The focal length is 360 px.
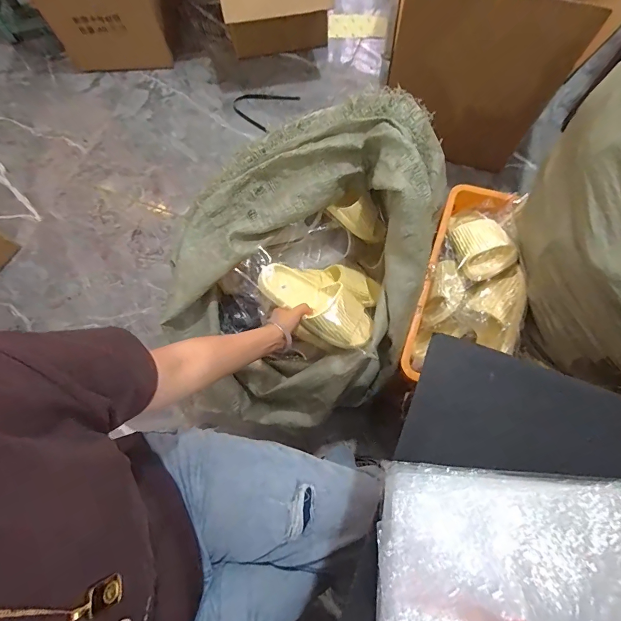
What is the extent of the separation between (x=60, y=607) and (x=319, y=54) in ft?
6.041

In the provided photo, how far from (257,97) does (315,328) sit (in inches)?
49.22

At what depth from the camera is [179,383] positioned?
0.448 meters

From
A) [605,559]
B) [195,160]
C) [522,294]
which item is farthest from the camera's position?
[195,160]

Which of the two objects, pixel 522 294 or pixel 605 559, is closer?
pixel 605 559

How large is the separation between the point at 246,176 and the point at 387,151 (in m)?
0.295

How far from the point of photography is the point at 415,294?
69.5 centimetres

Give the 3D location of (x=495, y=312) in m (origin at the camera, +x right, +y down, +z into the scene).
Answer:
(0.337, 0.003, 0.652)

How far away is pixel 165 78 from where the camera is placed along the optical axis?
155.4 cm

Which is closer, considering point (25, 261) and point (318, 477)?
point (318, 477)

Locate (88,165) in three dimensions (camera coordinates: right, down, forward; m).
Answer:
(-0.871, -0.573, 1.424)

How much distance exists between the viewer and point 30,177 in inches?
56.61

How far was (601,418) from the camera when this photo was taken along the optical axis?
31.5 cm

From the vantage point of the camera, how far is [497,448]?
326mm

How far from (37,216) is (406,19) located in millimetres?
1388

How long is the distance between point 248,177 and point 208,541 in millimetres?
657

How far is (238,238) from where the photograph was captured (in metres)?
0.751

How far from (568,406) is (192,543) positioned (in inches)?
17.94

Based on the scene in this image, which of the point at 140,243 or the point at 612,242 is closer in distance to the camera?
the point at 612,242

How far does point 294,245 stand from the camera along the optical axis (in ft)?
2.757

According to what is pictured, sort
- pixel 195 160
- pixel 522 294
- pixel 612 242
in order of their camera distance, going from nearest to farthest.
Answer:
pixel 612 242
pixel 522 294
pixel 195 160

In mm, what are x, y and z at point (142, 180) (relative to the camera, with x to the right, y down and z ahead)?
(-639, -497, 1379)

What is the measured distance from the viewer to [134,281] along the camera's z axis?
125.6cm
